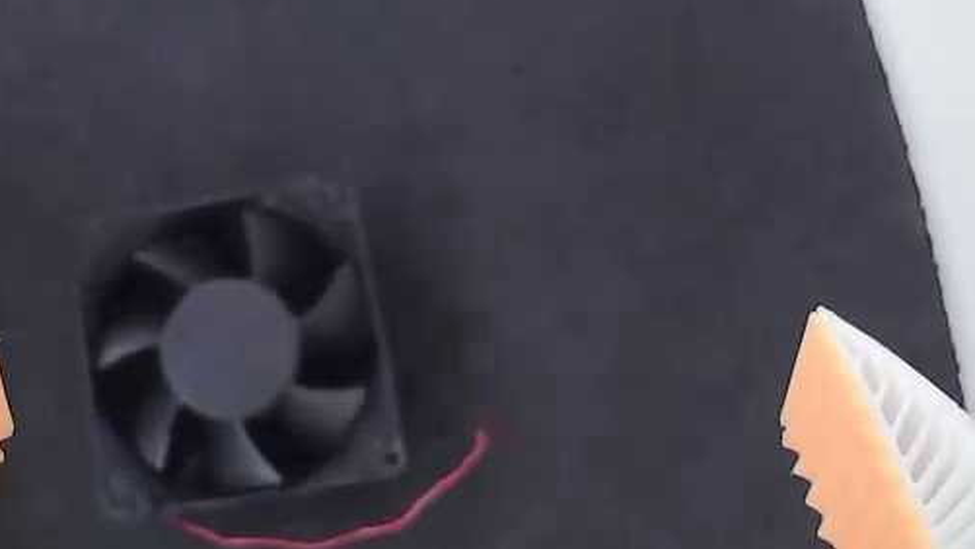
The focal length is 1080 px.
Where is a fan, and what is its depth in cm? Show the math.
Pixel: (238, 345)
Opposite edges: (205, 209), (261, 489)
Apparent size = √((261 − 205)² + (489 − 209)²) = 286 px
True size ≈ 8.9 cm
Depth = focal length × true size ÷ apparent size = 1080 × 8.9 ÷ 286 = 33.6 cm
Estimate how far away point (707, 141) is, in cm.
36.3
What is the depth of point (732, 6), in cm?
37.8
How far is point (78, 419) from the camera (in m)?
0.342
